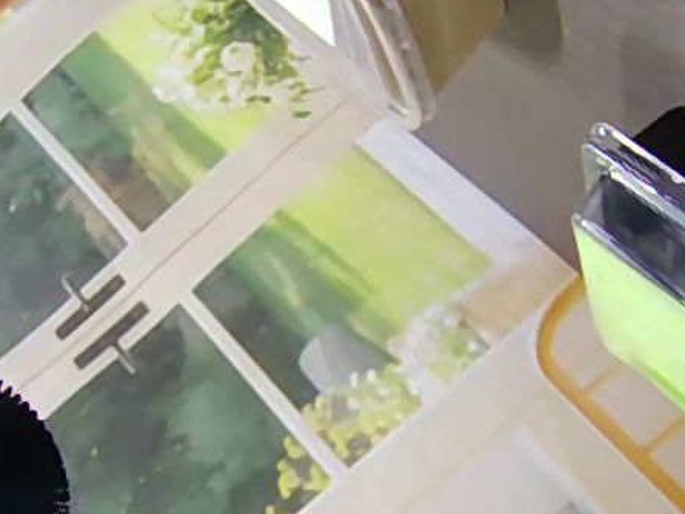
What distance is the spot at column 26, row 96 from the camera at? 83.2 cm
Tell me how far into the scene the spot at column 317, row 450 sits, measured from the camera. 55.6 cm
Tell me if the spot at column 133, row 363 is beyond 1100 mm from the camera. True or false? false
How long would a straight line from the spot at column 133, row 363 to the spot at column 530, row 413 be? 29.8 cm
